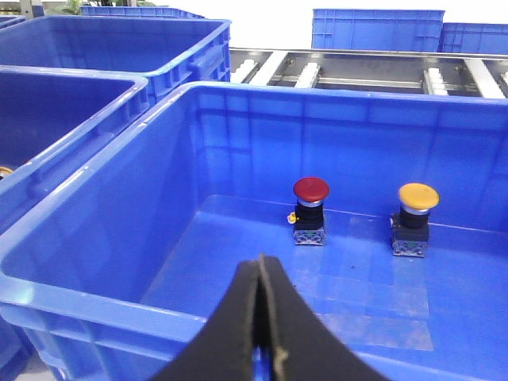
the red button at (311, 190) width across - 37 millimetres
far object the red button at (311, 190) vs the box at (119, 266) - the red button
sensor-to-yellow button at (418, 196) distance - 384 millimetres
